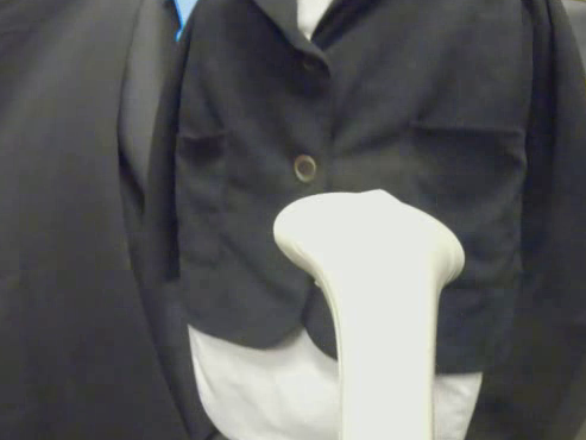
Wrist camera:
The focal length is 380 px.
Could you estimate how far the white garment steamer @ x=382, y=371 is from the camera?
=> I'd say 11.4 cm.
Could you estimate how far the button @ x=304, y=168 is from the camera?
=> I'd say 34.5 cm.
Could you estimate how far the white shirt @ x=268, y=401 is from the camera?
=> I'd say 37.3 cm.
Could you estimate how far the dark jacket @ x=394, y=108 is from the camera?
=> I'd say 31.3 cm.
